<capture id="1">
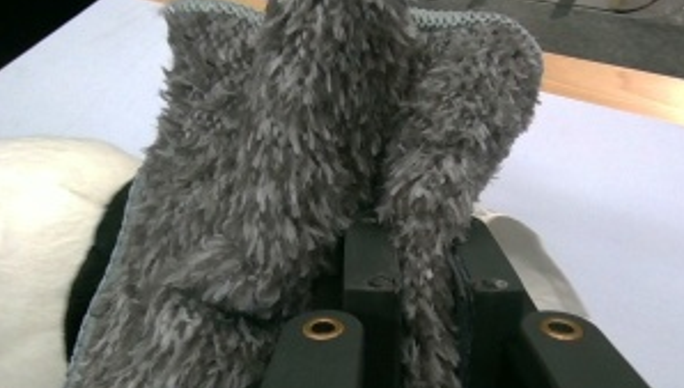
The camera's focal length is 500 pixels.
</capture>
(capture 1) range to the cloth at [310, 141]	9.5 cm.
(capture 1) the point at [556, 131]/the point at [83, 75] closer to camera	The point at [556, 131].
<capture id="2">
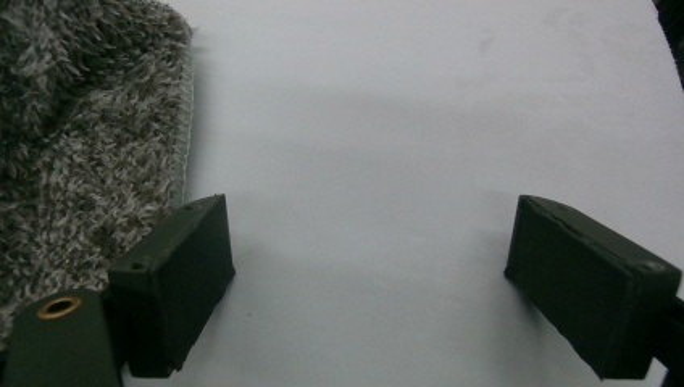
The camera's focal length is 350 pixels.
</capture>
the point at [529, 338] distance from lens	10.0 cm.
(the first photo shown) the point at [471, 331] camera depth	7.6 cm.
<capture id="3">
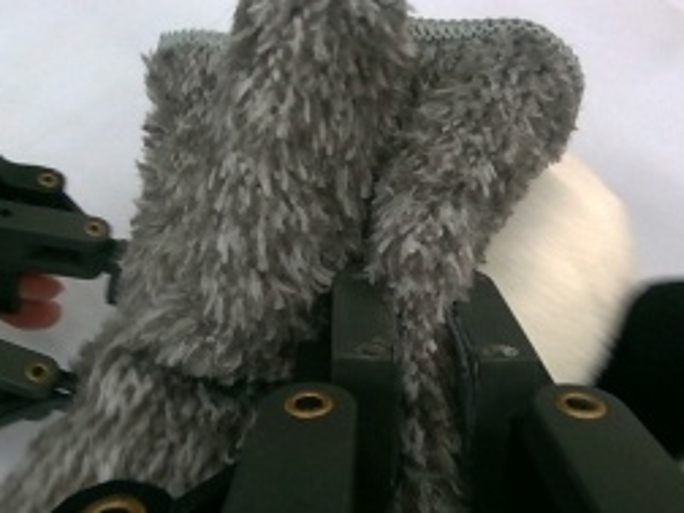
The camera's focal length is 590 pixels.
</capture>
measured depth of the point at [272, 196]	9.6 cm.
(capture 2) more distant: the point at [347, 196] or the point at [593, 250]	The point at [347, 196].
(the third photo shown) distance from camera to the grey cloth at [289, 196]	9.6 cm.
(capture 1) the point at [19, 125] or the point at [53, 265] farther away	The point at [19, 125].
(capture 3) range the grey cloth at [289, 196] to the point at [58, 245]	12.0 cm.
